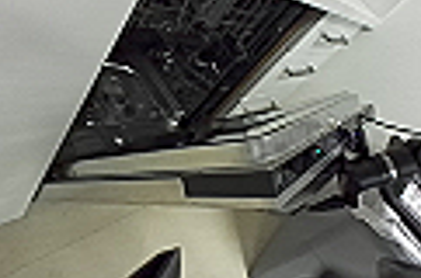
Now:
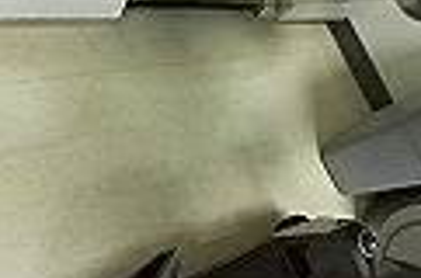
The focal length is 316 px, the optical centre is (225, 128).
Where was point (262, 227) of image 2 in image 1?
out of view
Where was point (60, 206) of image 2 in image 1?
out of view
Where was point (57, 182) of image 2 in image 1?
out of view
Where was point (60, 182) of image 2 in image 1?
out of view
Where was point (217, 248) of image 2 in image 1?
out of view
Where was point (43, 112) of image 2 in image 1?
out of view
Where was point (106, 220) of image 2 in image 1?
out of view
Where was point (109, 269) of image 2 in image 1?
out of view
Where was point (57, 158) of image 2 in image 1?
out of view
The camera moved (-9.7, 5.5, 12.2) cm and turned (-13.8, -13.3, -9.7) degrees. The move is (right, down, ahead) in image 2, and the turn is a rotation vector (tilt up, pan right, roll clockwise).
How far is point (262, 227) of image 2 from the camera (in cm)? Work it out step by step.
Same point in image 1: out of view, so can't triangulate
Depth by eye ~ 92.5 cm
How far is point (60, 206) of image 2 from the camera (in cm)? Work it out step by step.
Same point in image 1: out of view, so can't triangulate
Depth by eye ~ 67.8 cm
